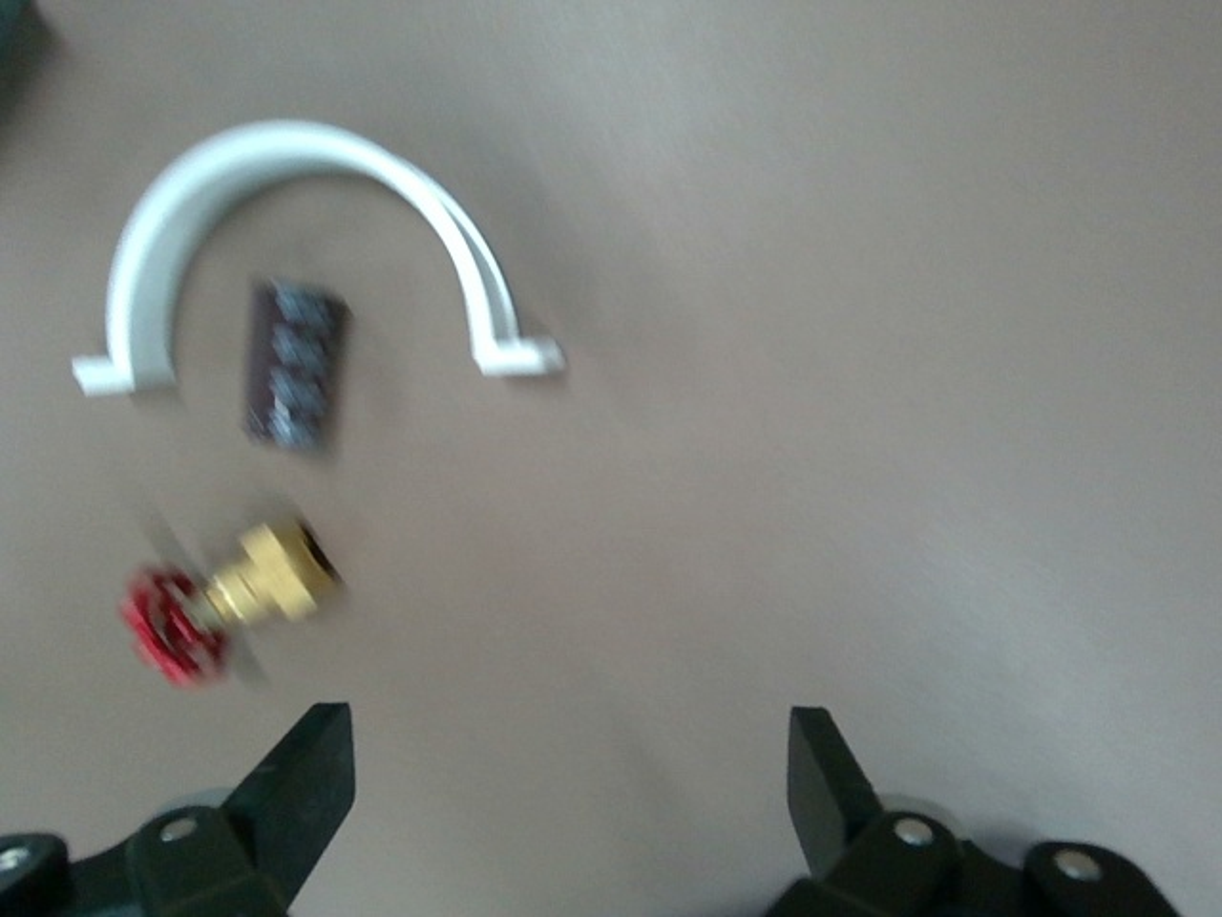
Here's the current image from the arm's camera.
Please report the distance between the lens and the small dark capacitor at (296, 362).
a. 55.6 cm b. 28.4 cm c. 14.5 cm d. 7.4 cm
b
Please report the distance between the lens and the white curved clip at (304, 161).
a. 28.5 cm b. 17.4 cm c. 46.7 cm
a
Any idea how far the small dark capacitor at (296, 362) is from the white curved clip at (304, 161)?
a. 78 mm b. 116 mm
a
